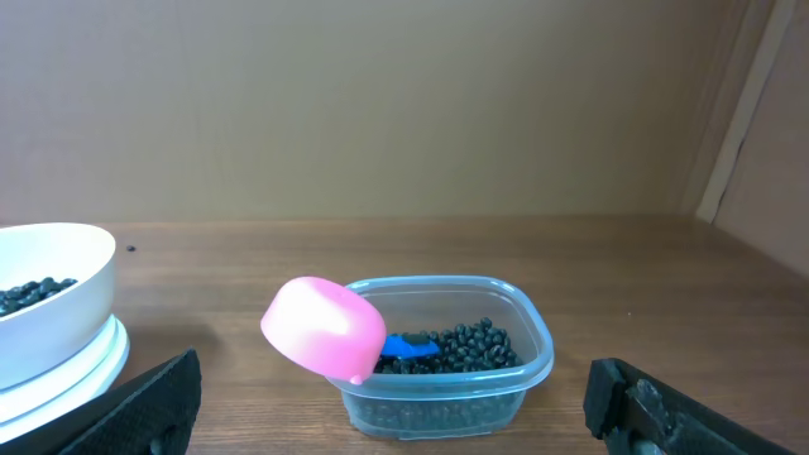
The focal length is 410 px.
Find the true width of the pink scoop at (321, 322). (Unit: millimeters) 67 millimeters wide.
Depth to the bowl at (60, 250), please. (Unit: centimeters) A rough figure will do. It's 37 centimeters away.
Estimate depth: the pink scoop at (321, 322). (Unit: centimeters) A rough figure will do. It's 22 centimeters away.
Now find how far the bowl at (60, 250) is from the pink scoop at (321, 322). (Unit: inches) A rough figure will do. 12 inches
